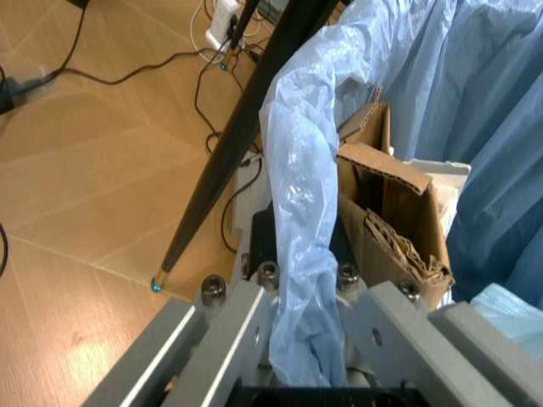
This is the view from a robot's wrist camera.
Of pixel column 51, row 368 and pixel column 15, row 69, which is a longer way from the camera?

pixel column 15, row 69

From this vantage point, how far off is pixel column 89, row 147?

around 0.804 meters

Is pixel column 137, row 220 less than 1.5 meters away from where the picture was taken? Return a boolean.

true

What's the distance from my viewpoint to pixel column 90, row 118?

around 0.837 meters

